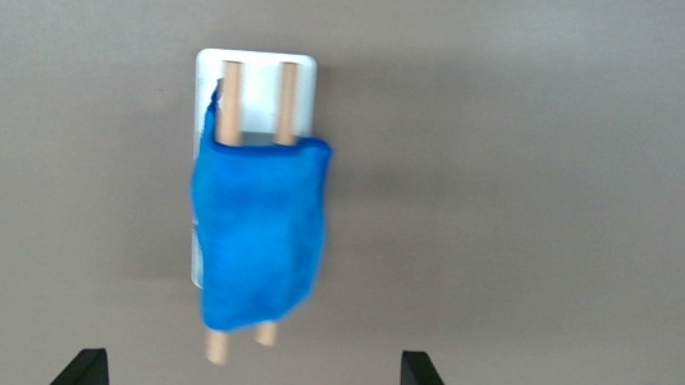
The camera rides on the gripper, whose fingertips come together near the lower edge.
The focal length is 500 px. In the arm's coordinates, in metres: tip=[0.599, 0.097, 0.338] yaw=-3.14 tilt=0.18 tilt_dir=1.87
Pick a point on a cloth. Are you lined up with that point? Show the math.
Cloth: at (257, 195)
Where the gripper would land: (256, 203)
Gap right in the image ≈ 0.001 m
Gap up in the image ≈ 0.006 m
Image right, in the arm's axes = (cos(yaw), sin(yaw)) = (cos(-3.14), sin(-3.14)) = (-1.000, -0.002)
Image up, in the arm's axes = (-sin(yaw), cos(yaw)) = (0.002, -1.000)
Move = gap right × image right + gap up × image up = 0.001 × (-1.000, -0.002) + 0.006 × (0.002, -1.000) = (-0.001, -0.006) m
Goal = tip + move = (0.599, 0.097) + (-0.001, -0.006) = (0.598, 0.091) m
Distance to move = √((-0.001)² + (-0.006)²) = 0.006 m
Lined up (within 0.02 m)? 0.006 < 0.02, so yes
